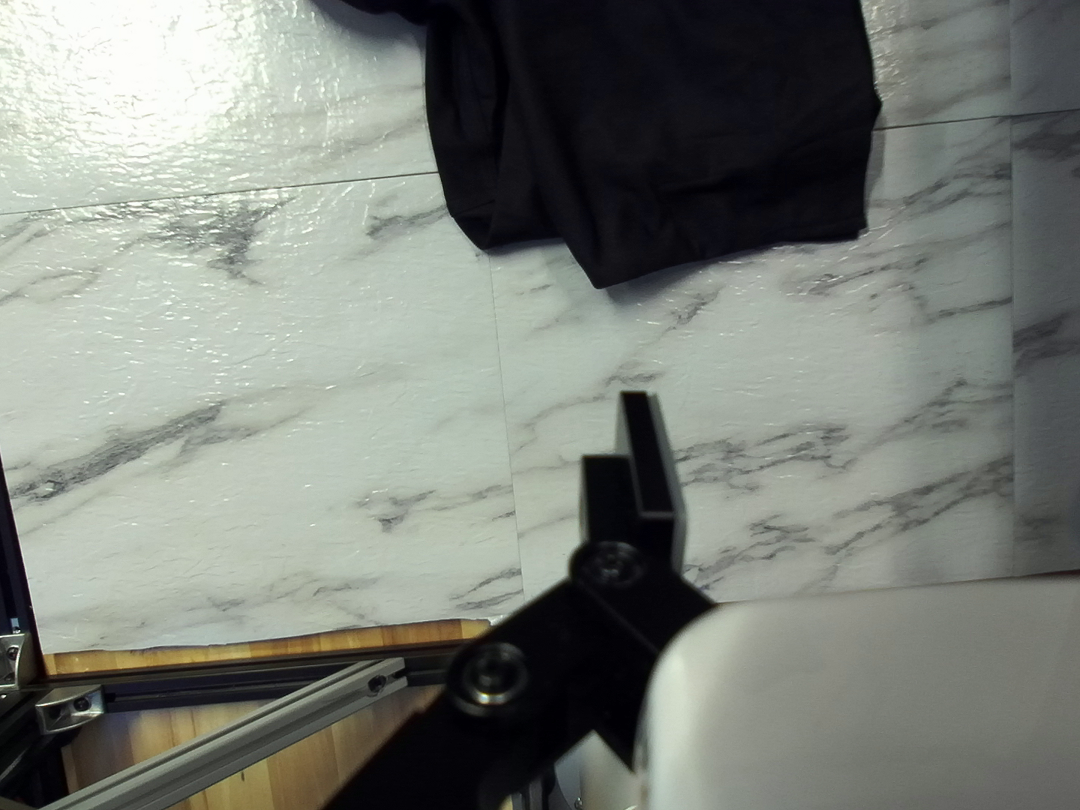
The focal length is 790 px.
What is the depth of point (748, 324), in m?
0.469
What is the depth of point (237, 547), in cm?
48.8
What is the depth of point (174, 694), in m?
0.491
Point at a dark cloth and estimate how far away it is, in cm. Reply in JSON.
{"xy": [649, 122], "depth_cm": 44.8}
